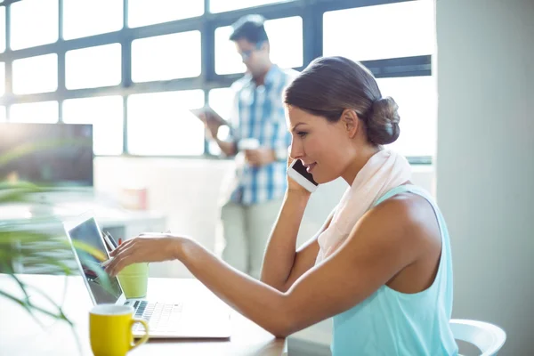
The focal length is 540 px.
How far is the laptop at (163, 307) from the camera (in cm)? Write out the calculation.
Opposite edges: (65, 225), (231, 336)
Real size ≈ 41.7 cm
Apparent size = √((231 - 65)² + (336 - 225)²) = 200 px
Depth = focal length × real size / apparent size = 540 × 41.7 / 200 = 112.6 cm
